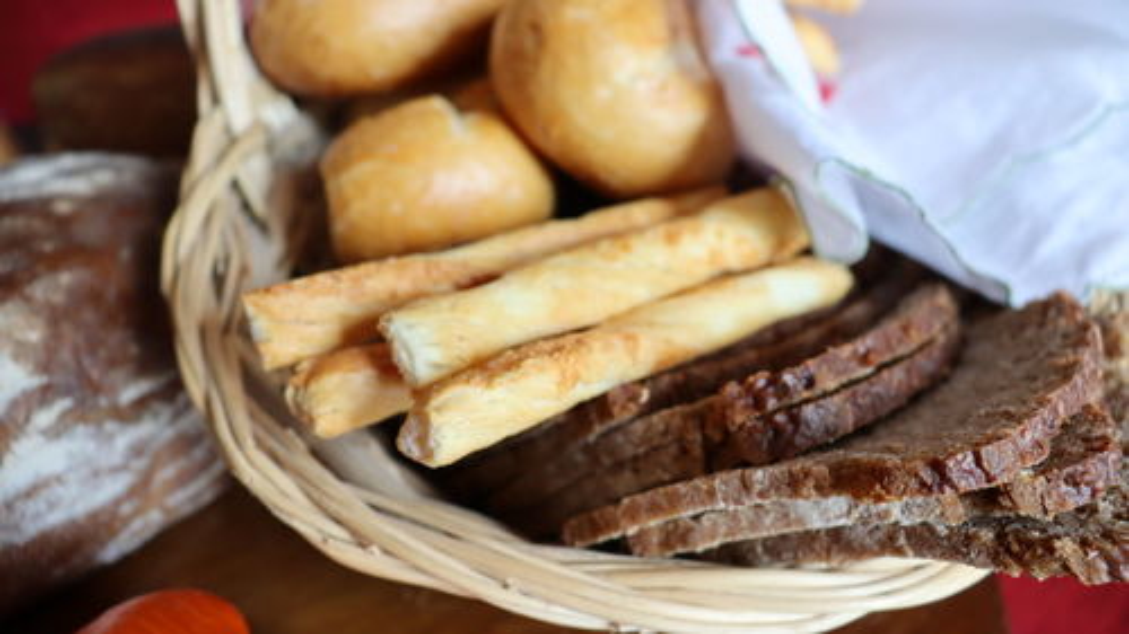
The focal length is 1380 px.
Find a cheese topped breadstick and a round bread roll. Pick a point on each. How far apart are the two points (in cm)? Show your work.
Cheese topped breadstick: pixel (425, 274), depth ≈ 38.5 cm
Round bread roll: pixel (427, 181), depth ≈ 41.8 cm
Offset across the image ≈ 2.9 cm
Depth offset = 41.8 − 38.5 = 3.3 cm
Distance = √(offset across the image² + depth offset²) = √(2.9² + 3.3²) = 4.4 cm
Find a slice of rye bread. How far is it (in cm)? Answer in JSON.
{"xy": [922, 434], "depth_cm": 35.3}
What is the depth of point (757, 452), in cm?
35.7
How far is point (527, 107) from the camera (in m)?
0.425
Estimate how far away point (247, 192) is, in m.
0.434
